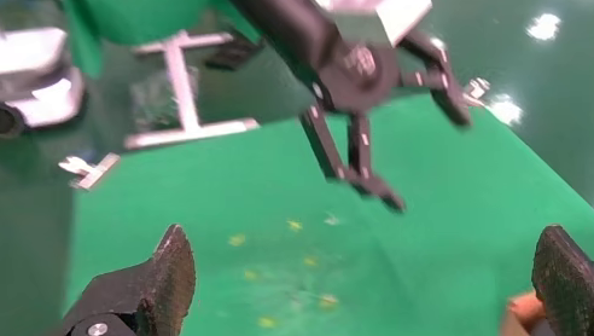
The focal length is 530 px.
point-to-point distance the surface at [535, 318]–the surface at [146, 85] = 2267 millimeters
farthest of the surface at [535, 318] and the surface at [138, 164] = the surface at [138, 164]
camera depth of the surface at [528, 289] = 505 millimeters
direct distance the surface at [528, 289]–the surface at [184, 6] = 1484 millimeters
